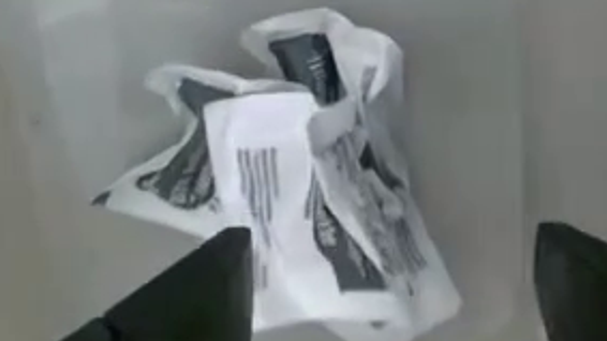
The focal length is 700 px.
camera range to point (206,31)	16 cm
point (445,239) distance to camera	18 cm
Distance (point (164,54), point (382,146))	6 cm
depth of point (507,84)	16 cm
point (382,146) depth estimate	15 cm
